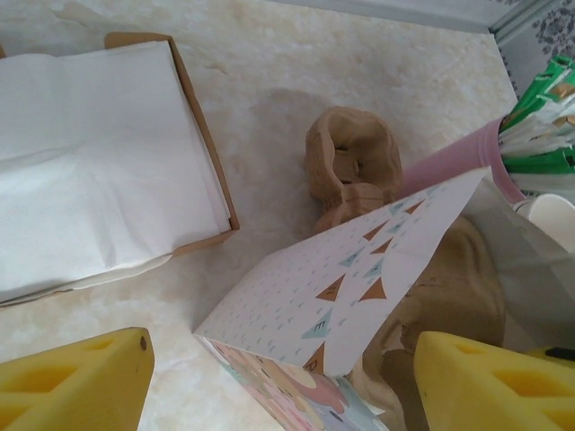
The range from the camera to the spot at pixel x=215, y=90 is 41.7 centimetres.
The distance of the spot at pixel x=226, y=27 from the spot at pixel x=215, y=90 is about 9.7 centimetres.
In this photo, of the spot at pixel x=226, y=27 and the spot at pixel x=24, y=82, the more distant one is the spot at pixel x=226, y=27.
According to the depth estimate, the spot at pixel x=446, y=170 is 40.7 centimetres from the camera.
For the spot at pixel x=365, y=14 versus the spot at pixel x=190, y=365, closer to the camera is the spot at pixel x=190, y=365.
